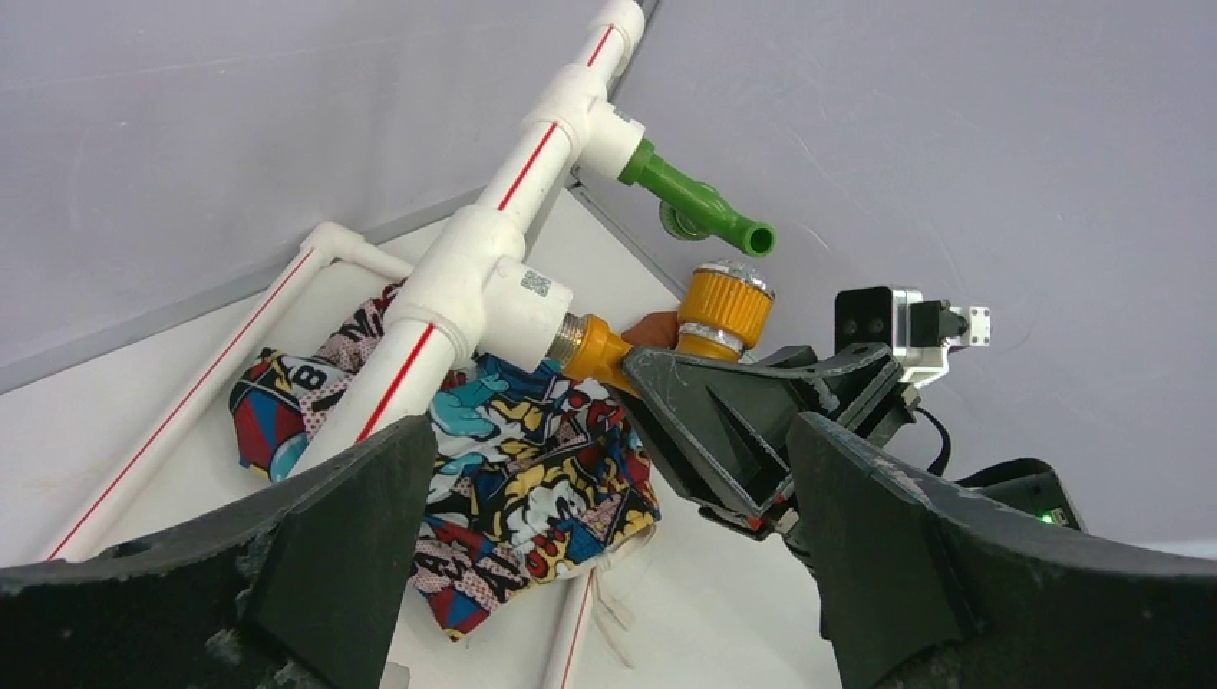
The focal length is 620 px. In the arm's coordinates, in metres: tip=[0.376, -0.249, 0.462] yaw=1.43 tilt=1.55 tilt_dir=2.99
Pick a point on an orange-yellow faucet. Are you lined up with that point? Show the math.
Orange-yellow faucet: pixel (728, 300)
Spot straight below the gripper: below the image
Error right in the image ≈ 0.072 m
Error up in the image ≈ 0.101 m
Image right, in the arm's axes = (cos(yaw), sin(yaw)) = (cos(1.43), sin(1.43)) = (0.140, 0.990)
Image up, in the arm's axes = (-sin(yaw), cos(yaw)) = (-0.990, 0.140)
Move = error right × image right + error up × image up = 0.072 × (0.140, 0.990) + 0.101 × (-0.990, 0.140) = (-0.090, 0.085) m
Goal = tip + move = (0.376, -0.249) + (-0.090, 0.085) = (0.286, -0.164) m
Distance to move = √((-0.090)² + 0.085²) = 0.124 m
Lined up (within 0.02 m)? 0.124 ≥ 0.02, so no
